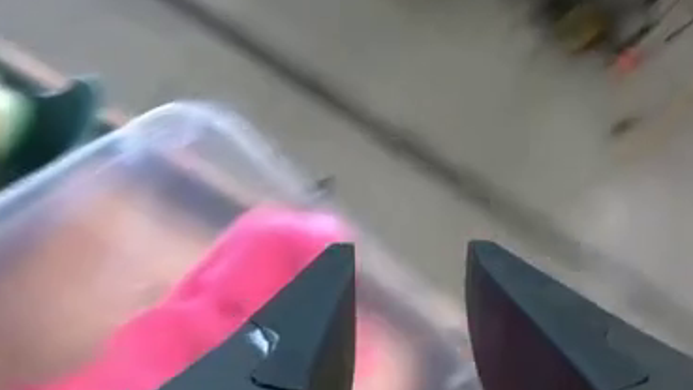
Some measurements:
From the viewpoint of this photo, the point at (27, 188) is 0.28 m away.
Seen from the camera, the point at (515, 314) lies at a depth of 0.08 m.
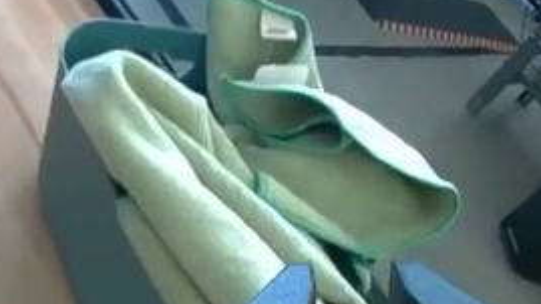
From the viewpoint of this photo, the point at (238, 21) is 0.47 m away.
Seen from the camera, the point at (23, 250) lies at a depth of 0.44 m.
